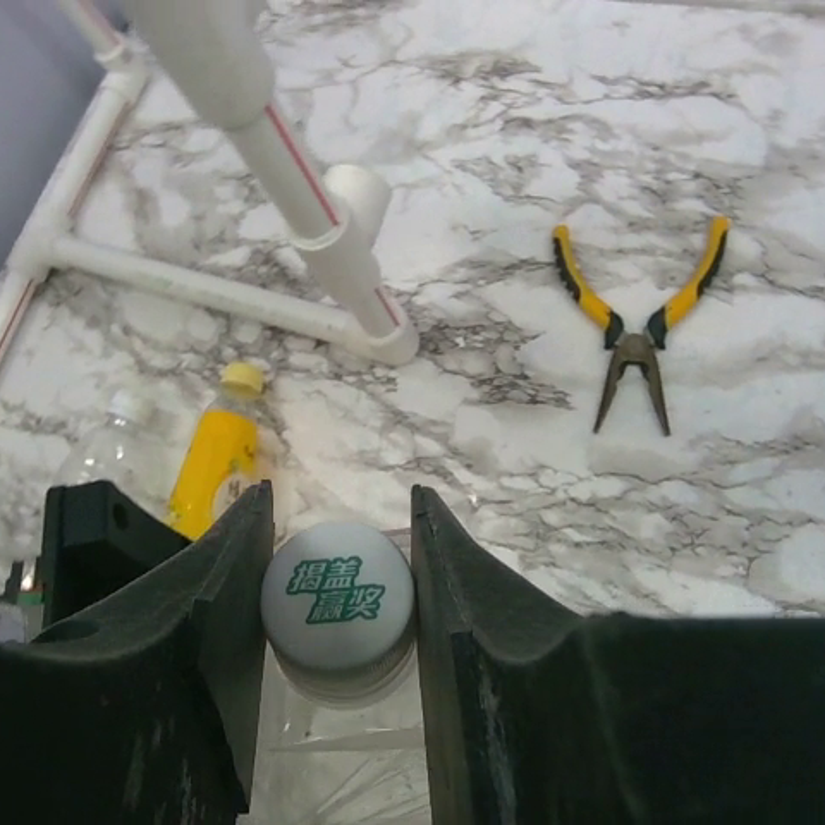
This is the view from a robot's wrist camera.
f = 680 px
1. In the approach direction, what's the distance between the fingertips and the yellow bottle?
That'd be 0.180 meters.
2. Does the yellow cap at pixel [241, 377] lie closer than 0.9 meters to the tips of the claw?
Yep.
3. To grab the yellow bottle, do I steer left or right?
Left, that's it.
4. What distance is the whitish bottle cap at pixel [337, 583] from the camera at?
Roughly 0.125 meters.
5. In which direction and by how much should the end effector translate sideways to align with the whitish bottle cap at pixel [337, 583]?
Roughly 0.001 meters to the left.
